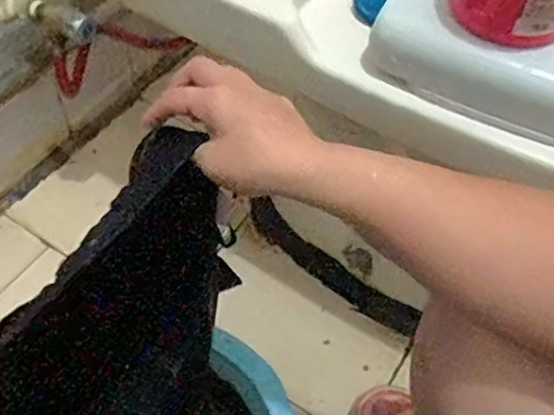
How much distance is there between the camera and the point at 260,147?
0.39 metres

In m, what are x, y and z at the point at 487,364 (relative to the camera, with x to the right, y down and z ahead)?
(0.128, 0.095, 0.374)

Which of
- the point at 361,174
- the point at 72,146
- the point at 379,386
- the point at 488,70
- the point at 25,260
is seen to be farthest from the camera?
the point at 72,146

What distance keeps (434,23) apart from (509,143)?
0.385 feet

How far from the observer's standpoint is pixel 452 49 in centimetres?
50.0

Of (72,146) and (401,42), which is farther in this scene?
(72,146)

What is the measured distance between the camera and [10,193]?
94.3 cm

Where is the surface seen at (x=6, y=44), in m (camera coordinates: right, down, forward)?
(-0.350, -0.211, 0.812)

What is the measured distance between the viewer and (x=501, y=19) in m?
0.49

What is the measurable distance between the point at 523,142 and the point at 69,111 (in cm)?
72.9

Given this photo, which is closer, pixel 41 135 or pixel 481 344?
pixel 481 344

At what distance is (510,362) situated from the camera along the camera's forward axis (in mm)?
362

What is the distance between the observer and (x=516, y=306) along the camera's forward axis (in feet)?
1.13

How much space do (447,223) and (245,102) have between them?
0.493 feet

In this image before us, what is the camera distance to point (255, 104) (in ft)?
1.34

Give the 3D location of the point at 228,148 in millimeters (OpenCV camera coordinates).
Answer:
(-30, -37, 390)

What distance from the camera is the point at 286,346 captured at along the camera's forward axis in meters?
0.83

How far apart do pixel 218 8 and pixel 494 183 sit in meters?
0.33

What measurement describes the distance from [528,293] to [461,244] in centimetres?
4.5

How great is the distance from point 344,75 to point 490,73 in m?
0.13

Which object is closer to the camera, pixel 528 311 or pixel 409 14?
pixel 528 311

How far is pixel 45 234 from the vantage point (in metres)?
0.92

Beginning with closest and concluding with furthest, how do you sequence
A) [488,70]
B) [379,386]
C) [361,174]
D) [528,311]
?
1. [528,311]
2. [361,174]
3. [488,70]
4. [379,386]
